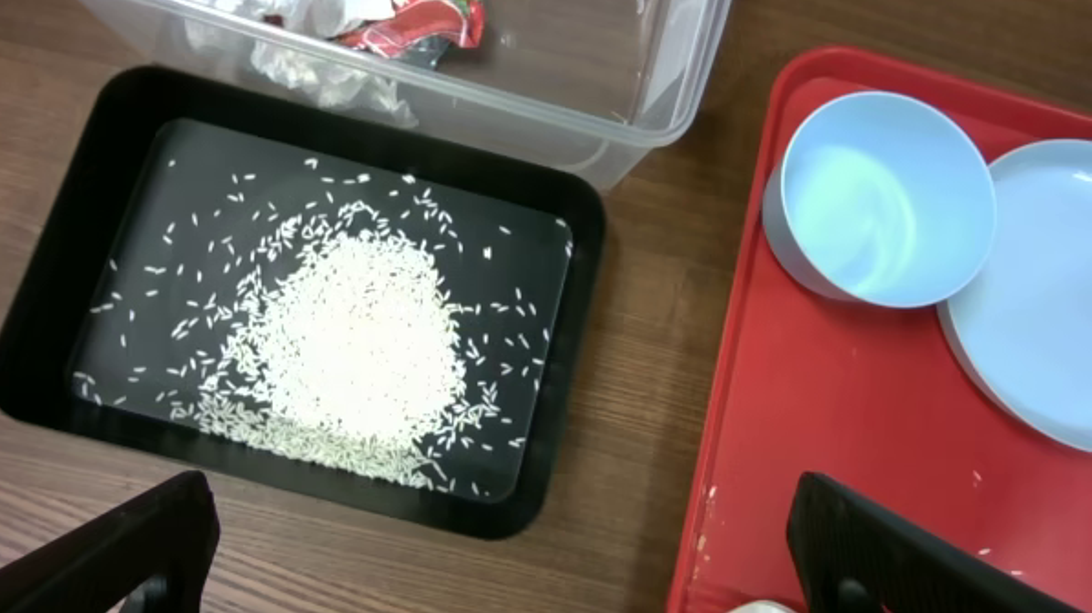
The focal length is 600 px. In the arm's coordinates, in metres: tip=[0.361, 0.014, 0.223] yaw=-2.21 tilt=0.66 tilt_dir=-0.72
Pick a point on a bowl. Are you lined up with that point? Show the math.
Bowl: pixel (878, 198)
Going straight down, the gripper lands at: (478, 439)
Gap right in the image ≈ 0.242 m
Gap up in the image ≈ 0.144 m
Image right, in the arm's axes = (cos(yaw), sin(yaw)) = (cos(-2.21), sin(-2.21)) = (-0.597, -0.803)
Image up, in the arm's axes = (-sin(yaw), cos(yaw)) = (0.803, -0.597)
Move = gap right · image right + gap up · image up = 0.242 · (-0.597, -0.803) + 0.144 · (0.803, -0.597) = (-0.029, -0.280) m
Target = tip + move = (0.361, 0.014) + (-0.029, -0.280) = (0.332, -0.266) m
Length of the move = √((-0.029)² + (-0.280)²) = 0.281 m
Lined up (within 0.02 m)? 0.281 ≥ 0.02, so no
